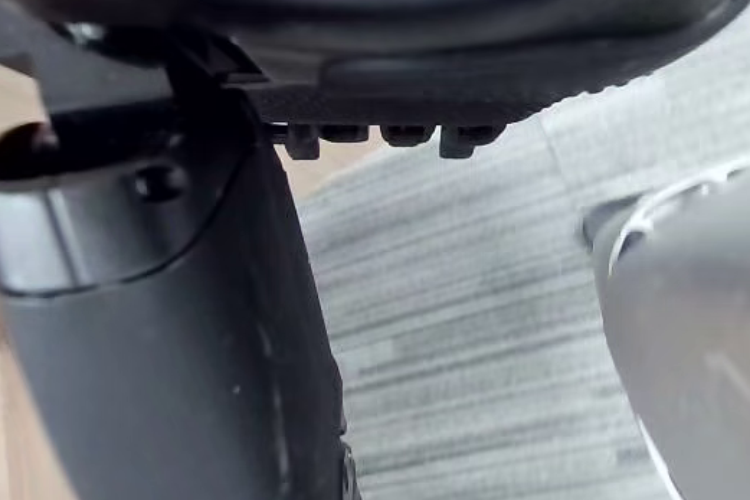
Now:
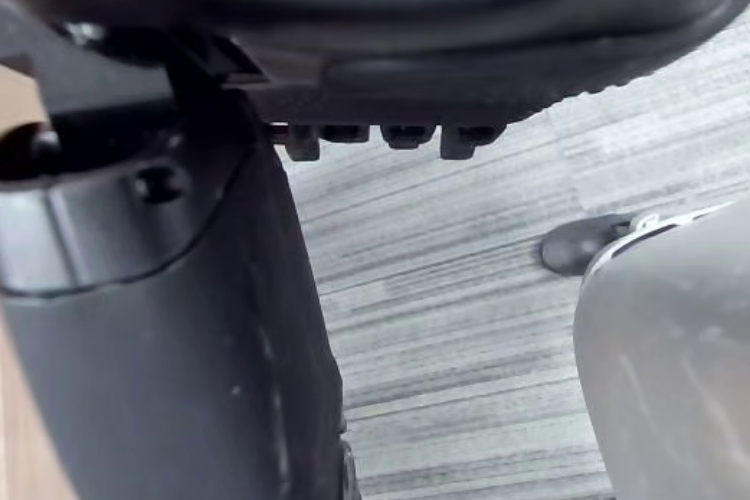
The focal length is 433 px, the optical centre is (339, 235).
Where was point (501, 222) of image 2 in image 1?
[513, 278]
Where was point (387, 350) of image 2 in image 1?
[399, 413]
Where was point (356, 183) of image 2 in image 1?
[362, 235]
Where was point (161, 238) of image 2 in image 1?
on the gripper
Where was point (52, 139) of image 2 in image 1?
on the gripper
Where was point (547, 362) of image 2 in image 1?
[570, 427]
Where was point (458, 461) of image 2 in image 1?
out of view
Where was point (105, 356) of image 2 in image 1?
moved
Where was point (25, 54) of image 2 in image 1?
on the gripper
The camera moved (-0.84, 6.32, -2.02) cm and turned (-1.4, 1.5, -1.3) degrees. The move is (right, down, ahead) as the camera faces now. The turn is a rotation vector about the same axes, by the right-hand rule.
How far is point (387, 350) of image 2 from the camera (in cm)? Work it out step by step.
Same point in image 1: (399, 413)
Lens distortion: small
Corrected for the turn = (399, 413) rotated by (1.4, -1.5, 1.3) degrees = (383, 401)
Shift in y = 401 - 350 = 51 px
Pixels from centre = 401 - 235 = 166 px
Depth = (focal length × move down - pixels from centre × move ahead) / shift = (433 × 6.32 - 166 × (-2.02)) / 51 = (2736.56 - (-335.32)) / 51 = 3071.88 / 51 = 60.2 cm
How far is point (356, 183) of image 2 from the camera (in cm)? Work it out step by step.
Same point in image 1: (362, 235)
Lens distortion: small
Corrected for the turn = (362, 235) rotated by (1.4, -1.5, 1.3) degrees = (351, 225)
Shift in y = 225 - 183 = 42 px
Pixels from centre = 225 - 235 = -10 px
Depth = (focal length × move down - pixels from centre × move ahead) / shift = (433 × 6.32 - (-10) × (-2.02)) / 42 = (2736.56 - 20.2) / 42 = 2716.36 / 42 = 64.7 cm
